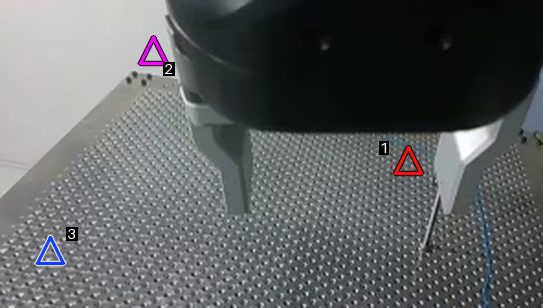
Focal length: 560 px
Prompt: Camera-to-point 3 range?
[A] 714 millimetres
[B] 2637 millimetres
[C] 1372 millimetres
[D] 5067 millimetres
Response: A

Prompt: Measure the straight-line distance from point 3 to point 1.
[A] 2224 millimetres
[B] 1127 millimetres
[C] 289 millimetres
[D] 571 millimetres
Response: D

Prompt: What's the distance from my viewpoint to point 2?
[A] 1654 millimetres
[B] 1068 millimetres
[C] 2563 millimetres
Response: A

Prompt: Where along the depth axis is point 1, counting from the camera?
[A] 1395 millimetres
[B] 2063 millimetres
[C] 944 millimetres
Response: C

